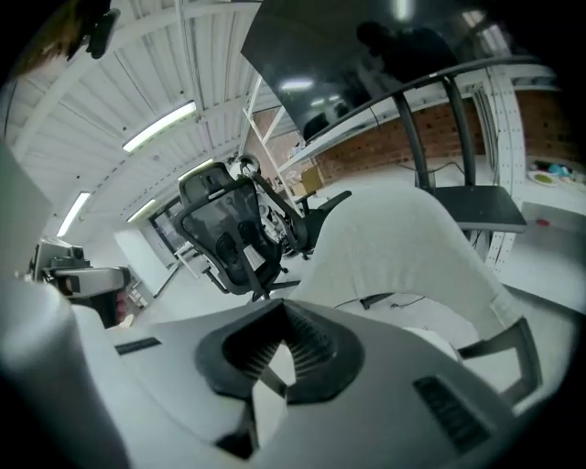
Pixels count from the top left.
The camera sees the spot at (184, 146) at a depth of 99.0 inches.
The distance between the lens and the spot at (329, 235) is 12.7 inches.
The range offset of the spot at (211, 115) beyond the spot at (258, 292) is 44.9 inches.
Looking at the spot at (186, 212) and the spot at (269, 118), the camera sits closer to the spot at (186, 212).
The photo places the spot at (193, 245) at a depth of 26.8 inches.
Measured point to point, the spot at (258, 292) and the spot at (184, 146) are 145.8 inches apart.
